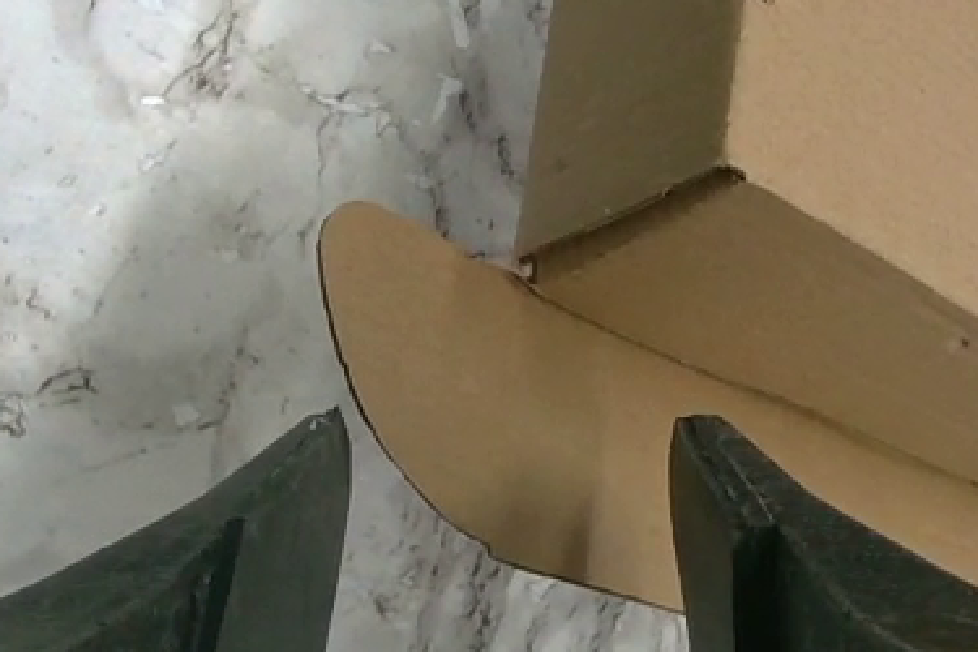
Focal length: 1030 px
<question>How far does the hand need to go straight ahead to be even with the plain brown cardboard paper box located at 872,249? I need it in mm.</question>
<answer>21mm or so.</answer>
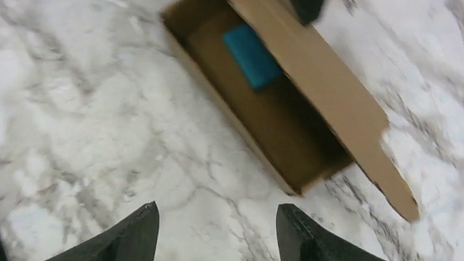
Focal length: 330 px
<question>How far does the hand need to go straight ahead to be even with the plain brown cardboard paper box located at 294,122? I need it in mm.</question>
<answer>146mm or so.</answer>
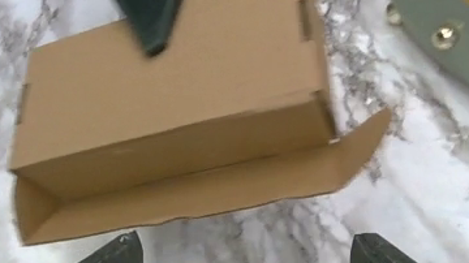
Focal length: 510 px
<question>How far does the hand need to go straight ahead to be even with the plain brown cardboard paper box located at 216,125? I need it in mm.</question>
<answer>104mm or so.</answer>
